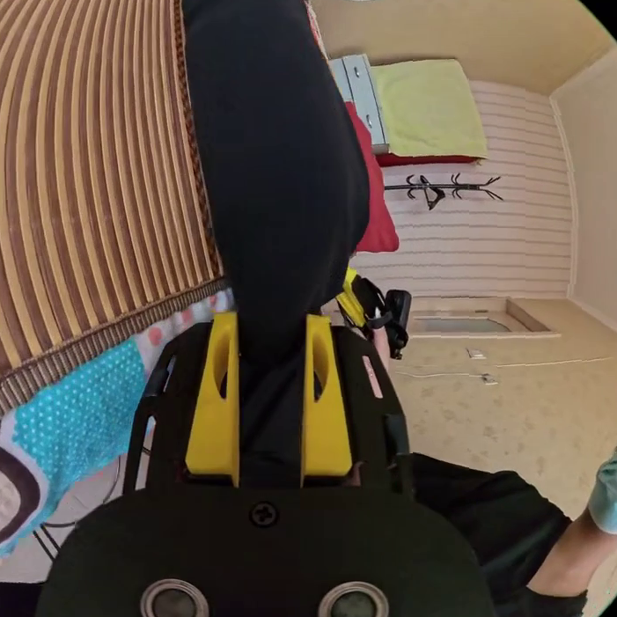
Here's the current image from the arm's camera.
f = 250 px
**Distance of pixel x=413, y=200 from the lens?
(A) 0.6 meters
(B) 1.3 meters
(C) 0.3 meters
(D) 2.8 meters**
(D)

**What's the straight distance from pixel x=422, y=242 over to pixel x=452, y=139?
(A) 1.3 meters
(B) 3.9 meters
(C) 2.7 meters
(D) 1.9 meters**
(A)

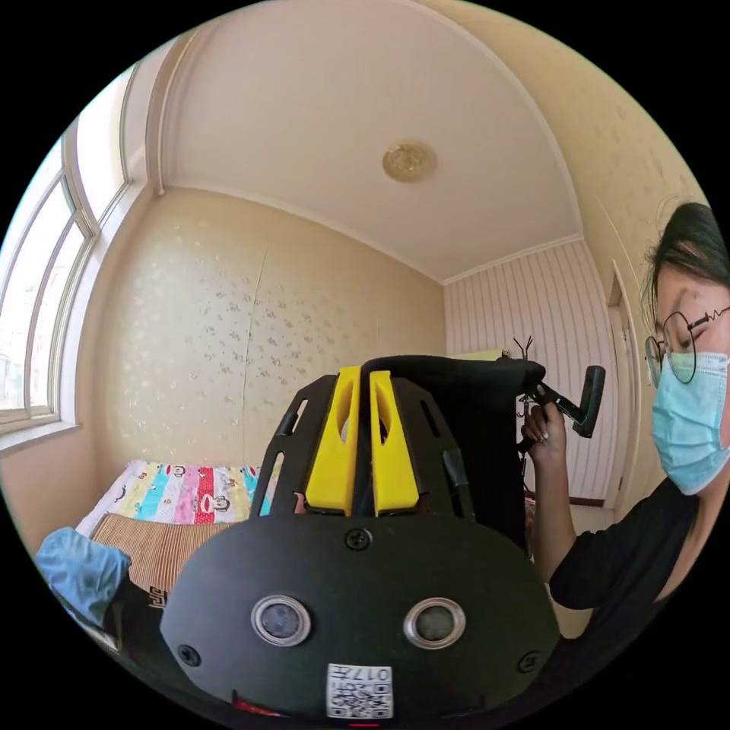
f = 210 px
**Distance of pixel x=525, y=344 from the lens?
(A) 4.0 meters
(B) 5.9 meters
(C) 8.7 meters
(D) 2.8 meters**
(D)

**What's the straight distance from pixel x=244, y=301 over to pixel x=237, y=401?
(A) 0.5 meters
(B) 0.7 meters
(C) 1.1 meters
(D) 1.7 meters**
(C)

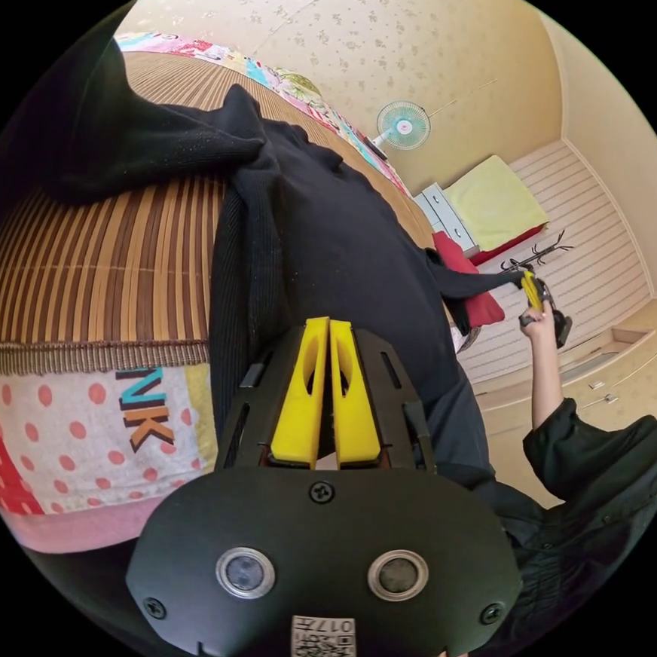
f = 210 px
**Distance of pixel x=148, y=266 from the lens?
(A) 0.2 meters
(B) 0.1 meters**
(B)

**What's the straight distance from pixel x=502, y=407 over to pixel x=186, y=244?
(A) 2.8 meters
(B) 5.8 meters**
(A)

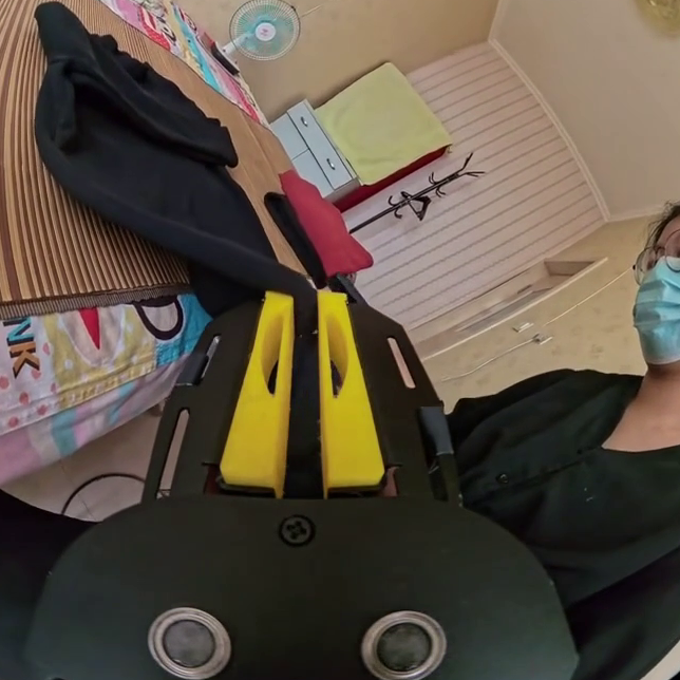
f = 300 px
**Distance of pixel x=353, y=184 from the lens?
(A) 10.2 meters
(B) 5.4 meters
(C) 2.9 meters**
(C)

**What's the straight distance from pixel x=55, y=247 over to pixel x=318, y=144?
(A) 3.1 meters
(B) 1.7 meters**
(A)

